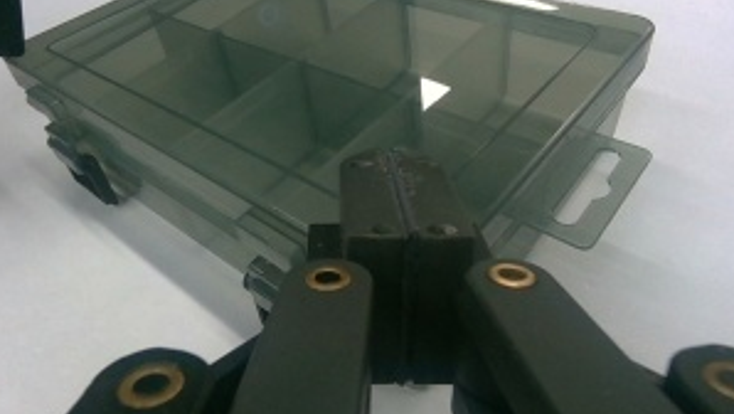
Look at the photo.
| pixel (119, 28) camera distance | 230 mm |
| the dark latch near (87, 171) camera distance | 195 mm |
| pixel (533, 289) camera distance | 72 mm |
